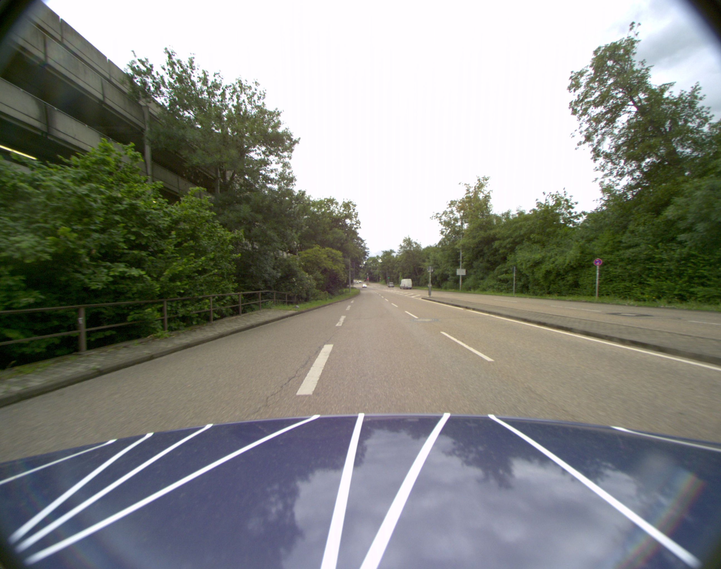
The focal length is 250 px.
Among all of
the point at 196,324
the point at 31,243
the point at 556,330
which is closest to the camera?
the point at 31,243

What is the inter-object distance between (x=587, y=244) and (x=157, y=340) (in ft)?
77.4

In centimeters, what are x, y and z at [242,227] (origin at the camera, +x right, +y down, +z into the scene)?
(-642, -319, 1360)

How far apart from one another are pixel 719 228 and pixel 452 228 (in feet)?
98.8

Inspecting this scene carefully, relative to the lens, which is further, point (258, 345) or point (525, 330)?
point (525, 330)

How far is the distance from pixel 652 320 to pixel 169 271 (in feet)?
52.7

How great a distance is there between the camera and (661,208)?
583 inches

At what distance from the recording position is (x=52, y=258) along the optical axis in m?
4.62

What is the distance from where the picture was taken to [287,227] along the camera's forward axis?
49.8ft

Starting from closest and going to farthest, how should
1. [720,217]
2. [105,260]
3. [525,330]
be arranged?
[105,260] → [525,330] → [720,217]

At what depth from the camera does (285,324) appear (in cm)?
1097

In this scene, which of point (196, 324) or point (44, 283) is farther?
point (196, 324)

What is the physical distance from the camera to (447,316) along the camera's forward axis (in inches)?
464

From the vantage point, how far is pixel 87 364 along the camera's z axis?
5.07m

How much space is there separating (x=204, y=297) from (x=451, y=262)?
39633 millimetres

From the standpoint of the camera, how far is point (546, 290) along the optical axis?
71.5ft

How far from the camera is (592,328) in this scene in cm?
762

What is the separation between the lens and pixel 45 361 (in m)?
5.46

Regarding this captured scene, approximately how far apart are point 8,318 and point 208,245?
6.51 m

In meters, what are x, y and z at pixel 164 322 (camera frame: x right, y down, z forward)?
(-5.59, 1.01, 7.18)

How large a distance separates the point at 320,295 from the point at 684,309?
21540 mm

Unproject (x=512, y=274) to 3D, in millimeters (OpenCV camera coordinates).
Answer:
(15621, -1318, 26203)

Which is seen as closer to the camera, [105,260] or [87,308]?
[87,308]
